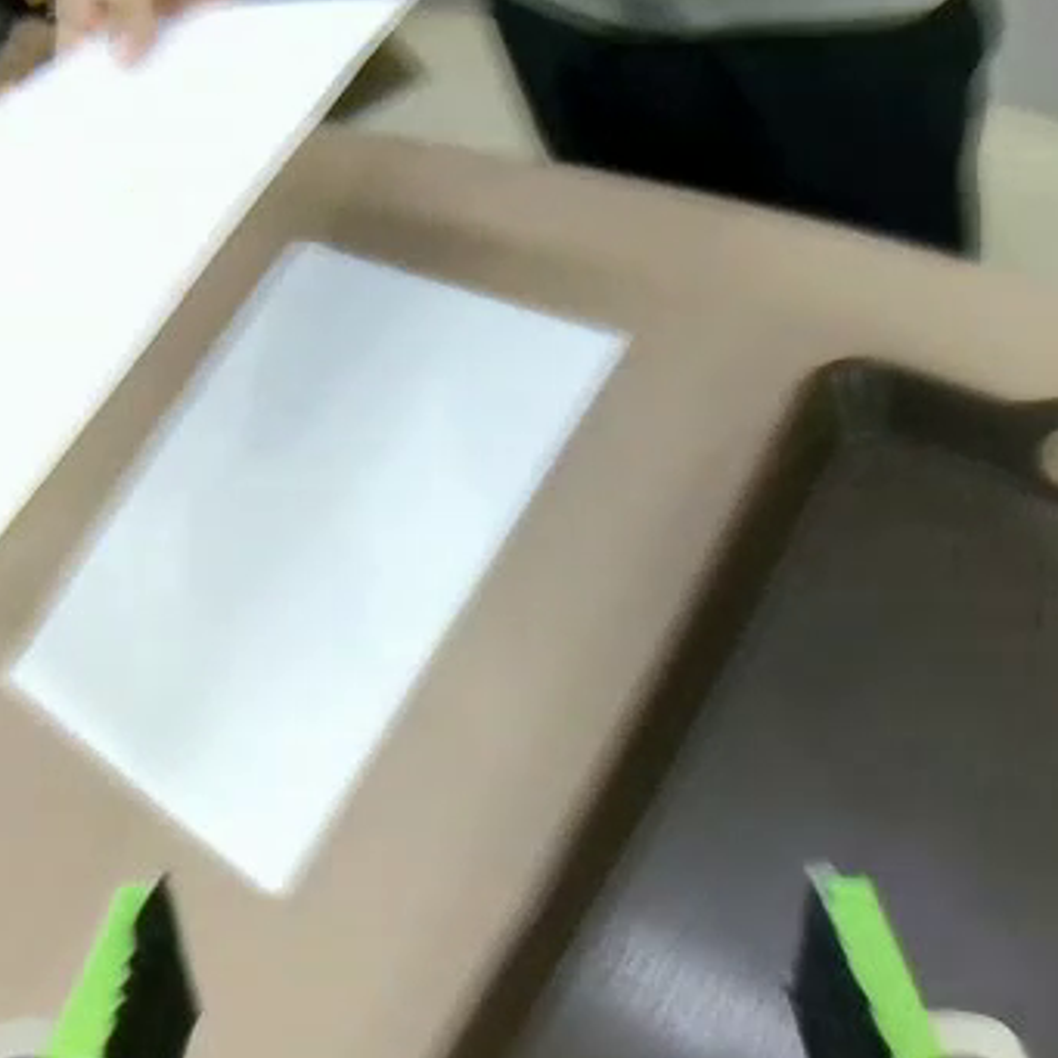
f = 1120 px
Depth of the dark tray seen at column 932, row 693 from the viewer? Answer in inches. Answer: 15.4 inches.
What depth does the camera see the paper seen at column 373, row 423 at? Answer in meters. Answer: 0.539 meters.
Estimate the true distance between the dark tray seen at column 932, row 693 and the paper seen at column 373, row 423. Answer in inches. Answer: 11.4 inches.
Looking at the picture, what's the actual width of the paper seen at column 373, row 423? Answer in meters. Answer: 0.290 meters.
